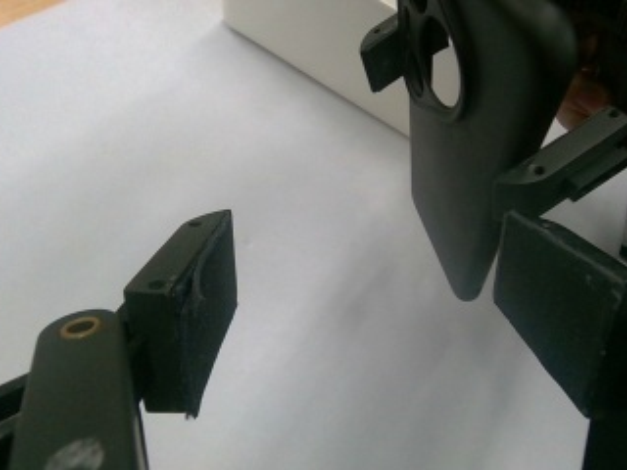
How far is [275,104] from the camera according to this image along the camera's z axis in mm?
345

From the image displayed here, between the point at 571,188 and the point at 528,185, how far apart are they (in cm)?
1.8

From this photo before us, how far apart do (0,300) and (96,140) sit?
4.68 inches

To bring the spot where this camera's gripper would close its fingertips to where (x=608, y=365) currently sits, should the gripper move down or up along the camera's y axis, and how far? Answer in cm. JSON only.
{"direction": "down", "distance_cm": 2.1}

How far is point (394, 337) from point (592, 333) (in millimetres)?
199

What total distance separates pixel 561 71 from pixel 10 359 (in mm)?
259

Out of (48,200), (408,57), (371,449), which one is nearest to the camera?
(408,57)

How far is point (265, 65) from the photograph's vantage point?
0.37m

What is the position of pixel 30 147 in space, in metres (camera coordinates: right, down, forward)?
(-0.180, -0.056, 0.274)

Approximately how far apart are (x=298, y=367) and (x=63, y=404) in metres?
0.20

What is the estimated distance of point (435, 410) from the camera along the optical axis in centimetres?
25.0

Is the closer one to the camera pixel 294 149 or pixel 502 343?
pixel 502 343

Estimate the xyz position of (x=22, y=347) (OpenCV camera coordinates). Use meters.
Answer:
(-0.146, 0.057, 0.216)

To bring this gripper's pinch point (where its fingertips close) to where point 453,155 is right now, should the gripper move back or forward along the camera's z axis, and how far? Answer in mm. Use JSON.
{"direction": "forward", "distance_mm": 56}

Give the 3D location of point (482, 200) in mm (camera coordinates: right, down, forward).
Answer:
(62, -13, 154)

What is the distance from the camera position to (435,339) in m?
0.27

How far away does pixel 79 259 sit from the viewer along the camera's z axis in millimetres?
245

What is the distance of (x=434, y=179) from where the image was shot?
0.20 meters

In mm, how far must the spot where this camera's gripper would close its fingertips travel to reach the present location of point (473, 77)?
69

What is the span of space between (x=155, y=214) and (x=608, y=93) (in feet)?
0.82

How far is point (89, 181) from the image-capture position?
0.27 meters

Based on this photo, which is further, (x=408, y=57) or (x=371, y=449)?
(x=371, y=449)

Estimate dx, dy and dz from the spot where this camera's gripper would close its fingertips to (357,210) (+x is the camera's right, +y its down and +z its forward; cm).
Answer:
(2.0, -2.0, 19.9)

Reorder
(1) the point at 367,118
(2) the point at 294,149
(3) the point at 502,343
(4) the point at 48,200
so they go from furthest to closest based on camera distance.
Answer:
1. (1) the point at 367,118
2. (2) the point at 294,149
3. (3) the point at 502,343
4. (4) the point at 48,200

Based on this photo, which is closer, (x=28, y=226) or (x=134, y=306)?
(x=134, y=306)

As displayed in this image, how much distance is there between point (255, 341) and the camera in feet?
0.81

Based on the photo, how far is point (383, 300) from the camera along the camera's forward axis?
27.9 cm
